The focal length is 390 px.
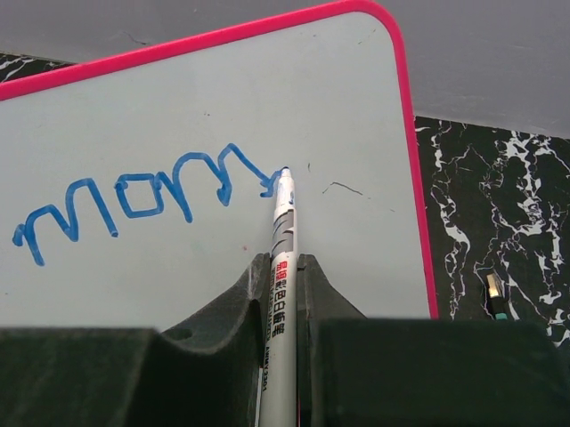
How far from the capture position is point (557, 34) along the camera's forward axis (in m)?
0.387

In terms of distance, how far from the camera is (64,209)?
0.166 meters

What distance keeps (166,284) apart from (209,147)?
6.8 centimetres

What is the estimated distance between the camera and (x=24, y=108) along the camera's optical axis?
153 mm

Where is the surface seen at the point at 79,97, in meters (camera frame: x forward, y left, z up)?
(0.157, 0.081, 0.046)

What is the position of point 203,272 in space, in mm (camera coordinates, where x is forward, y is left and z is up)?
(189, 39, -29)

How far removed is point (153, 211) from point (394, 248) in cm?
12.7

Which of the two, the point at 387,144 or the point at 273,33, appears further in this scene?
the point at 387,144

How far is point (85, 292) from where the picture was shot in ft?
0.581

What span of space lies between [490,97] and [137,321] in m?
0.466

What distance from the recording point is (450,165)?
0.451 metres

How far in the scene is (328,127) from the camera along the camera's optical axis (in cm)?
18.5

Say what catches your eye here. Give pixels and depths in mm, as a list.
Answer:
- marker (284,222): 159 mm

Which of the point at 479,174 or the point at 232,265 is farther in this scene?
the point at 479,174

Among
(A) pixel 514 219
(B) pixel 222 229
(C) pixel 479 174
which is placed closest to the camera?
(B) pixel 222 229

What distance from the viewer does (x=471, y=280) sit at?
0.368 m

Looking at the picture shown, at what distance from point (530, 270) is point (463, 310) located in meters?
0.085

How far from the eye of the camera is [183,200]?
17.7cm
